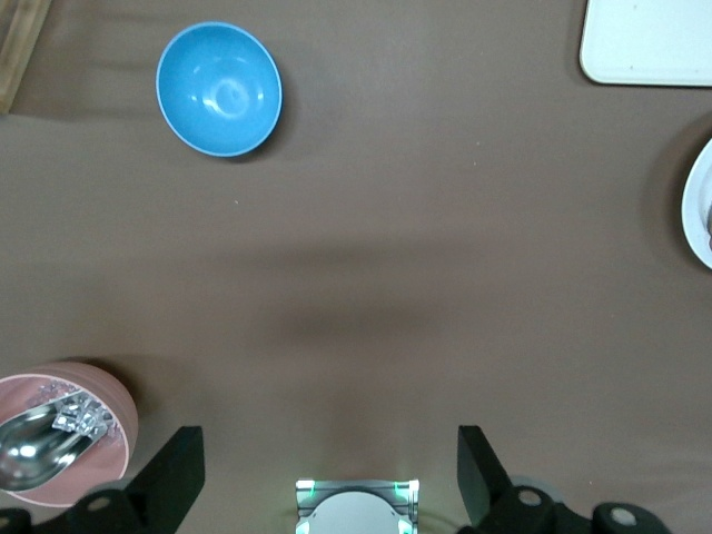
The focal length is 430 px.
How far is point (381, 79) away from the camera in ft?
1.653

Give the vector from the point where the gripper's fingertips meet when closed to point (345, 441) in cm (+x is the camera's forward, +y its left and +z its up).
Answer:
(48.2, 1.1, -19.2)

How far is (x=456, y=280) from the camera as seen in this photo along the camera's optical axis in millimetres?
576

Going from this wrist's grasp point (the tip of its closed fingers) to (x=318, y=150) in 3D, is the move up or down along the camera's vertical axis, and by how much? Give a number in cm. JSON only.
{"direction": "up", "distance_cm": 21.0}

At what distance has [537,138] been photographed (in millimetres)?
526

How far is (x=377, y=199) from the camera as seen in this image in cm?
54.4

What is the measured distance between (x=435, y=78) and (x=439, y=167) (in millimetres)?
103

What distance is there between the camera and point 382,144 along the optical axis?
1.723 feet

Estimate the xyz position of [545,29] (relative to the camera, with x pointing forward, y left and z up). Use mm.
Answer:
(491, -214, 279)

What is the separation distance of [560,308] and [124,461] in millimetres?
623

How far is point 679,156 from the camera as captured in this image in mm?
534

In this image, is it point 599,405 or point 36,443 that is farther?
point 599,405

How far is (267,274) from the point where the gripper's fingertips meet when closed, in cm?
42.5

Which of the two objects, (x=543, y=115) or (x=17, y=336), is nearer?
(x=543, y=115)

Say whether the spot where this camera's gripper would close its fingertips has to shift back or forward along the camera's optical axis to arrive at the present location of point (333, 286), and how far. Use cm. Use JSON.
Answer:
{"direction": "forward", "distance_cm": 41.2}

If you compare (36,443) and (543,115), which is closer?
(543,115)

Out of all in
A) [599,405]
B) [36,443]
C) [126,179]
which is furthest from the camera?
[599,405]

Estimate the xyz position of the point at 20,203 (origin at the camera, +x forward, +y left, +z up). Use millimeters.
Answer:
(540, 428, 87)

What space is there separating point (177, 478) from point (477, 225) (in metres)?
0.489

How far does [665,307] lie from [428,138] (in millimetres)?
406

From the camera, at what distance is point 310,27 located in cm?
48.7

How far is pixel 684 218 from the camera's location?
527 millimetres

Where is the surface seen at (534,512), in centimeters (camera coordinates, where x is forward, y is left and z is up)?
(9.8, -4.0, -5.5)

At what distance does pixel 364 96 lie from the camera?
509mm

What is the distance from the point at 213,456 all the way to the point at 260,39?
1.906 feet

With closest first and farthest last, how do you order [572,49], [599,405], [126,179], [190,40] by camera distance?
[190,40] < [572,49] < [126,179] < [599,405]

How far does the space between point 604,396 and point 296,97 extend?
59.7 cm
